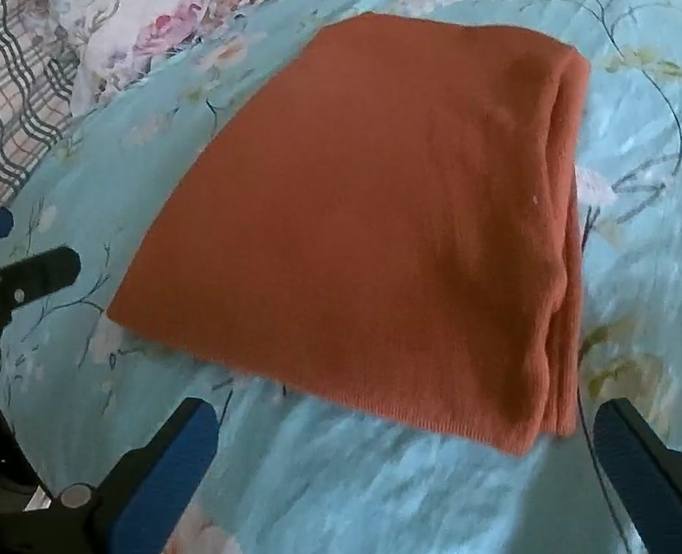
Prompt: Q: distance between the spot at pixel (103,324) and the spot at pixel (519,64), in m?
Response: 0.315m

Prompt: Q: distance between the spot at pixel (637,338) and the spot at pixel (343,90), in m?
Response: 0.233m

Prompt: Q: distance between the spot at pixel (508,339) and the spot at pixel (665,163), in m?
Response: 0.183m

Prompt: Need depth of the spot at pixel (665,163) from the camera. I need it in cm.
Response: 21.8cm

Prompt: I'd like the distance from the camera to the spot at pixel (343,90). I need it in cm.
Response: 28.4cm

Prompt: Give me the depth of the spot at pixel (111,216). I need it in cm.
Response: 34.6cm

